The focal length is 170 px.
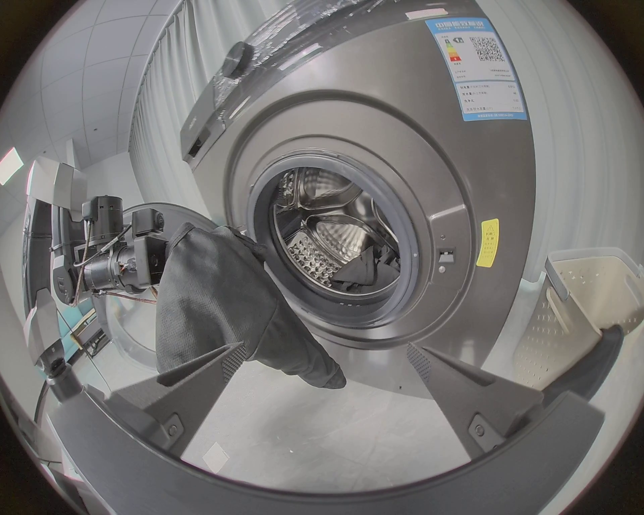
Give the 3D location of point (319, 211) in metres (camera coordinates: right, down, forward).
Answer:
(-0.014, -0.158, 0.592)

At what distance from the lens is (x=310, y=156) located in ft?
0.653

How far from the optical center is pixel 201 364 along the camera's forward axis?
6.0 cm

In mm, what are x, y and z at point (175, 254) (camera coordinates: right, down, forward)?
(-137, -2, 132)

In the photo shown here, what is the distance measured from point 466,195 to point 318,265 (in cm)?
47.5

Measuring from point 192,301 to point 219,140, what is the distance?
28.9 centimetres

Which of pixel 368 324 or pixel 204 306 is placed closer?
pixel 204 306

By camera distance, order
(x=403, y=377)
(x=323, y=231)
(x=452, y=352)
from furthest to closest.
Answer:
1. (x=323, y=231)
2. (x=403, y=377)
3. (x=452, y=352)

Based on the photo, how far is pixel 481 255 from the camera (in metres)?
0.150

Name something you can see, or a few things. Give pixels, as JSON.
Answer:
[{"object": "tiled ceiling", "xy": [88, 73]}]

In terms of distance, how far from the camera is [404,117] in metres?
0.129

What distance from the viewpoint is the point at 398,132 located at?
0.142m

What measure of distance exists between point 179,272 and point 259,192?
194mm

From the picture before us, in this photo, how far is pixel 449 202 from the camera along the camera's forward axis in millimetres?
151

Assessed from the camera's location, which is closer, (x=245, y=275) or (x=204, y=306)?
(x=204, y=306)

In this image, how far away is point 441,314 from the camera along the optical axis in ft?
0.711

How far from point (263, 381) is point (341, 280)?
50.9 cm

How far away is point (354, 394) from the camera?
17.63 inches
